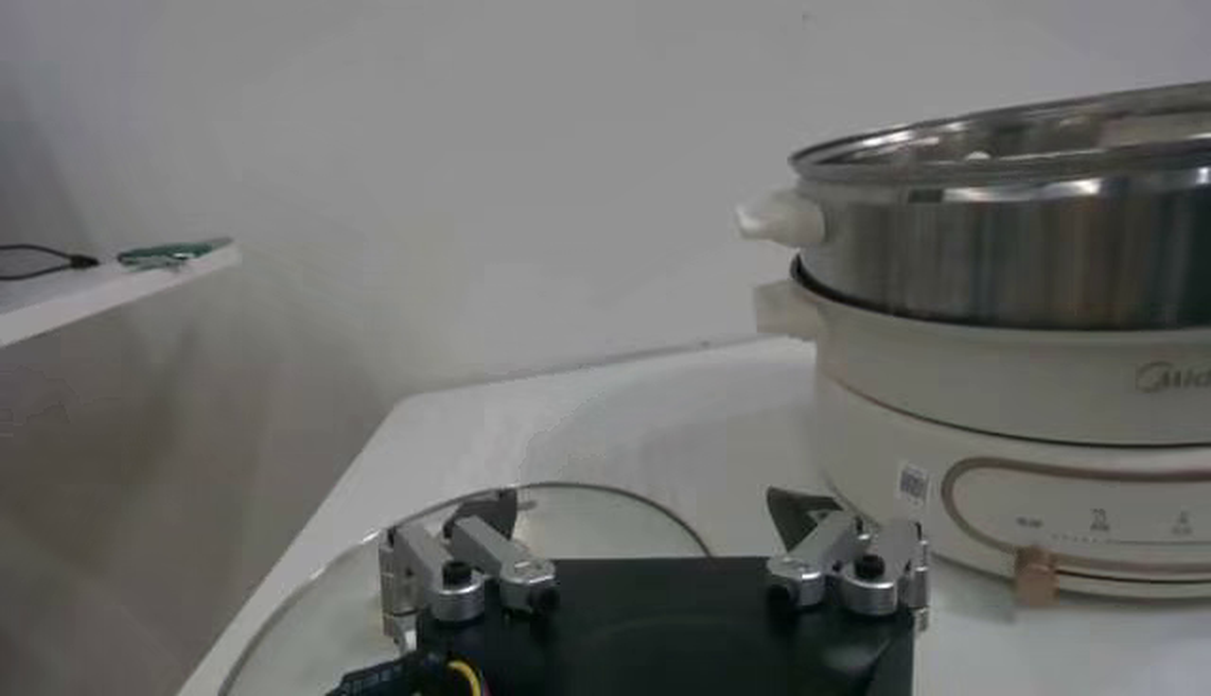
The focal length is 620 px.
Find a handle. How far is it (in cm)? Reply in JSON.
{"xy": [780, 218], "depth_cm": 35.0}
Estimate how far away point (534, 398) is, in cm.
65.7
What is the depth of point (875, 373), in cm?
33.0
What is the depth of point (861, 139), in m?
0.446
